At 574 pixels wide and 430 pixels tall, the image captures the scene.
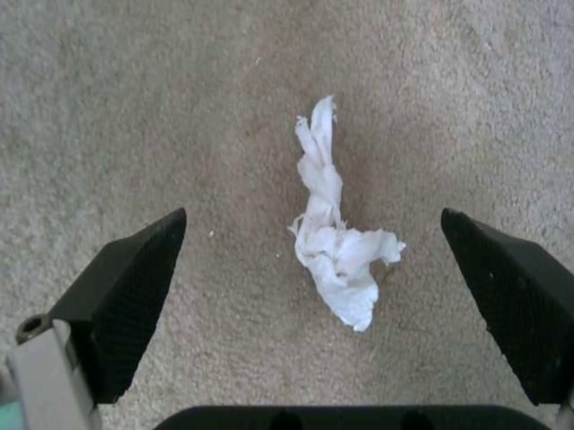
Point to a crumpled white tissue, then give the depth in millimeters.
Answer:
[335,257], 144 millimeters

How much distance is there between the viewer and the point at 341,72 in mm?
172

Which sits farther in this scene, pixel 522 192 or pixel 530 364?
pixel 522 192

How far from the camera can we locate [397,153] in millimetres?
173

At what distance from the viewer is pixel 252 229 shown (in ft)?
0.56

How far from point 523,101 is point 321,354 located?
0.17 metres

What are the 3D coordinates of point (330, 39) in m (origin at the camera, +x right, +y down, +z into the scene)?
(0.026, -0.078, 0.172)

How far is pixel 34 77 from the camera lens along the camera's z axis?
160 millimetres

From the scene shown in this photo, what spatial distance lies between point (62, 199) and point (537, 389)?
0.702 feet

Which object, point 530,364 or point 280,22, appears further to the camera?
point 280,22

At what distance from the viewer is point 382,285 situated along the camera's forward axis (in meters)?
0.17

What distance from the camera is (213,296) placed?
0.560 ft

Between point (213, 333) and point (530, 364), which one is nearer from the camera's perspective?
point (530, 364)

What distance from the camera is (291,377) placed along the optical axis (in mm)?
175

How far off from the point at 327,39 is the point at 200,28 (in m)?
0.07

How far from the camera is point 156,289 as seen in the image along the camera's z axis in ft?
0.33

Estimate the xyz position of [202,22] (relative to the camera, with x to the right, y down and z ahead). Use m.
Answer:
(-0.048, -0.083, 0.167)

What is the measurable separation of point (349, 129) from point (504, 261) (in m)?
0.10
